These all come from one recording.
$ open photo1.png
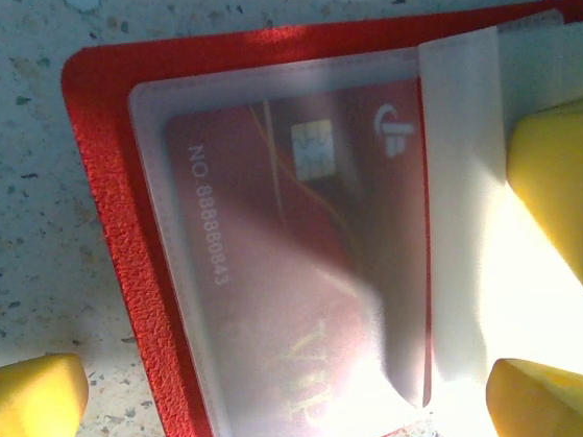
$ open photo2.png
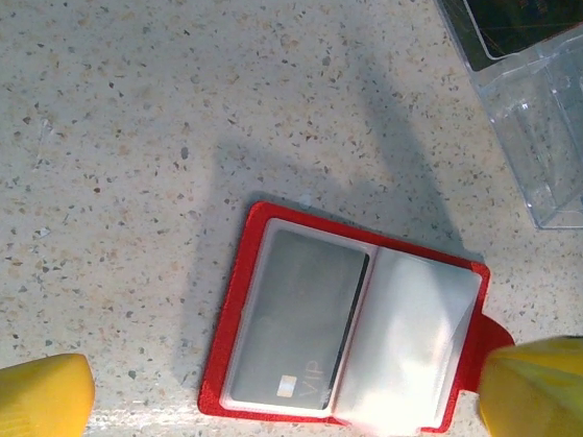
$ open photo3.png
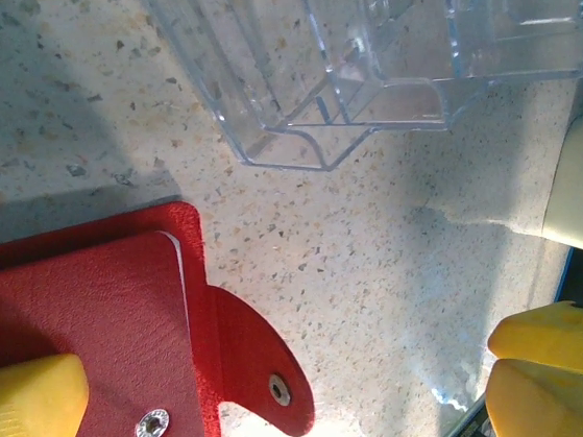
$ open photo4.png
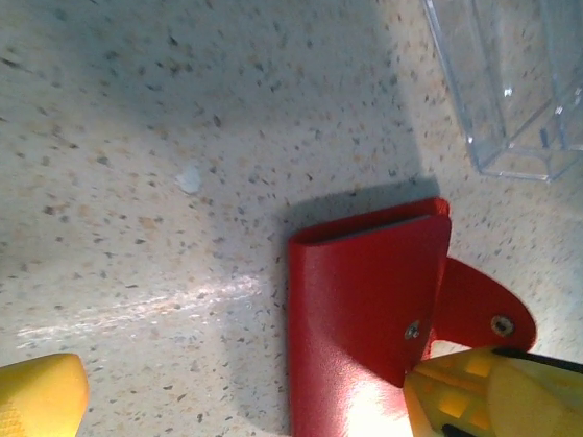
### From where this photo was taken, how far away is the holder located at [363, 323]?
16.1cm

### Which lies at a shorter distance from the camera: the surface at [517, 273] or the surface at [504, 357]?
The surface at [504, 357]

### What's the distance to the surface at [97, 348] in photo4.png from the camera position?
12.7cm

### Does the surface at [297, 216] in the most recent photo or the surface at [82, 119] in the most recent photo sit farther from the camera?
The surface at [297, 216] in the most recent photo

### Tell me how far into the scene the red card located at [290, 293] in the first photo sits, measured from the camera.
8.6cm

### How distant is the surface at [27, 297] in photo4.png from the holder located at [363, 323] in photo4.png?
11.7cm

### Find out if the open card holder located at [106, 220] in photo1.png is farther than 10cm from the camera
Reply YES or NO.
NO

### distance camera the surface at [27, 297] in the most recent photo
11.3cm

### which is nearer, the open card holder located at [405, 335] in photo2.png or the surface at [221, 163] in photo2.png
The surface at [221, 163] in photo2.png

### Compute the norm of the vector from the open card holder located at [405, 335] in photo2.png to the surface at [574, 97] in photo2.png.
19.2cm

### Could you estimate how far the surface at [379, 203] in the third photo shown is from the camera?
19.0cm

